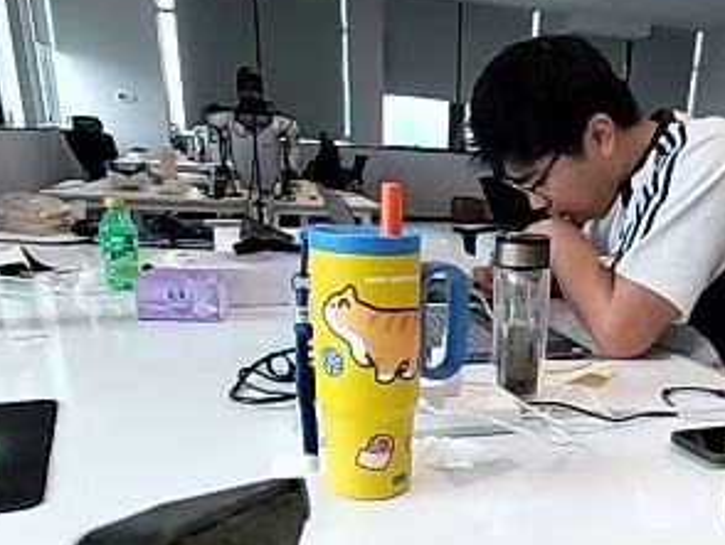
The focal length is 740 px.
Relative to the camera, is the point at (33,479) nearer than the point at (90,294)? Yes or no?
Answer: yes
How far off is the point at (422,440) from whoever took this picture? Give it in m. Digits only.
Answer: 0.670
What's the depth of the point at (521,260) in this frame? Give it in m. Digits only.
Answer: 0.797
For the point at (516,454) and the point at (593,173), which is farther from the camera?
Answer: point at (593,173)
Looking at this photo, what's the depth of the point at (270,457)? Give it in m. Digits only.
Answer: 0.670
need distance the point at (270,457) to the point at (521,260)
Give it in m. Digits only.
Answer: 0.332
